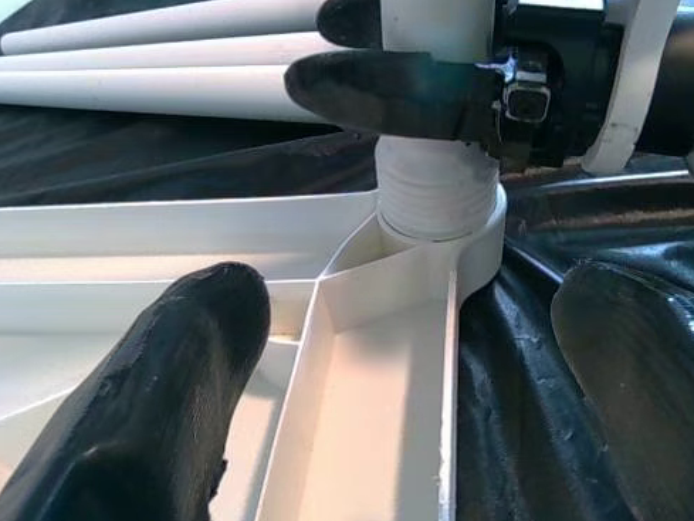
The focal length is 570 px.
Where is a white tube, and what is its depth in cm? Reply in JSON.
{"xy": [250, 92], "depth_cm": 39.1}
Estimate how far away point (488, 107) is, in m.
0.174
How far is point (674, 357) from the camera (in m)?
0.070
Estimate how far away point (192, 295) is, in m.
0.083
